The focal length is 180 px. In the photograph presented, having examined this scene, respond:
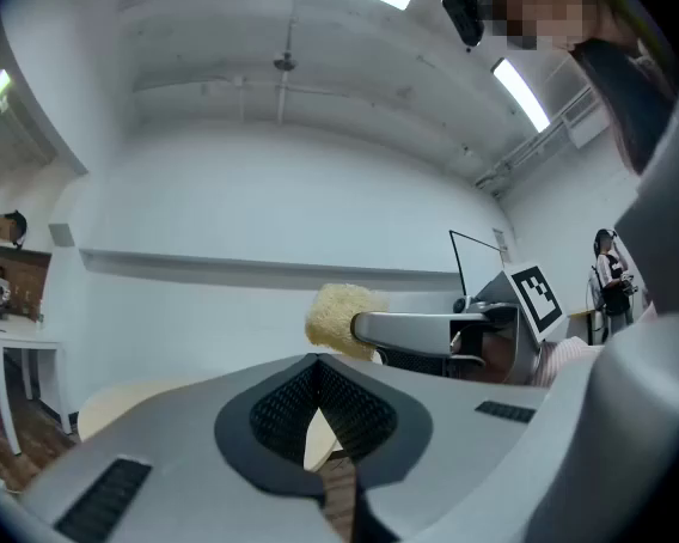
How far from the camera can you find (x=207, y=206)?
3.504 ft

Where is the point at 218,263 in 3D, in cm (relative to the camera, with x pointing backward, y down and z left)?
(-109.7, -4.8, 84.5)

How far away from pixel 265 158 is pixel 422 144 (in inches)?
75.93

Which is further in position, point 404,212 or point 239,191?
point 404,212

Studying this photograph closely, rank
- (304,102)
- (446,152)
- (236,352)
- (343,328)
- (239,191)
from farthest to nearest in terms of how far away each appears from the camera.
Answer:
(446,152)
(304,102)
(239,191)
(236,352)
(343,328)

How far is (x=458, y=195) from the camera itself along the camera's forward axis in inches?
87.31

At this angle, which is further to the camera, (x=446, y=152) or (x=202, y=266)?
(x=446, y=152)

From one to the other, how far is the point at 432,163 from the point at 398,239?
163.4cm

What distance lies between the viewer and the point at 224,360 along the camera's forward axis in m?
0.983

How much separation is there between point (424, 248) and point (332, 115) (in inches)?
66.24

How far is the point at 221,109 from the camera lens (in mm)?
1236

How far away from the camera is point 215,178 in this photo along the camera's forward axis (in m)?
1.141

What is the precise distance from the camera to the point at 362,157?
1.738 m

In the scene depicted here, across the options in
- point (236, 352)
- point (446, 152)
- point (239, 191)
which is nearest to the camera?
point (236, 352)

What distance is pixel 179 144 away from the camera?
109.6cm

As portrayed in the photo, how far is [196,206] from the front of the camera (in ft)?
3.411

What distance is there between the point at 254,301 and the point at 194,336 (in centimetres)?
48.0

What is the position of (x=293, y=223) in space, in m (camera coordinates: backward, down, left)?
(-1.256, -0.355, 0.333)

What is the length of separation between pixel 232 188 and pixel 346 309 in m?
1.469

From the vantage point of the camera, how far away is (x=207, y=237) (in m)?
1.019

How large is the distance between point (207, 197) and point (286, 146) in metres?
0.891

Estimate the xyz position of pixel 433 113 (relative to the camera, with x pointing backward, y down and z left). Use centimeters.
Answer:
(-159.6, -185.1, -116.4)

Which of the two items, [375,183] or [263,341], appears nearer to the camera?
[263,341]
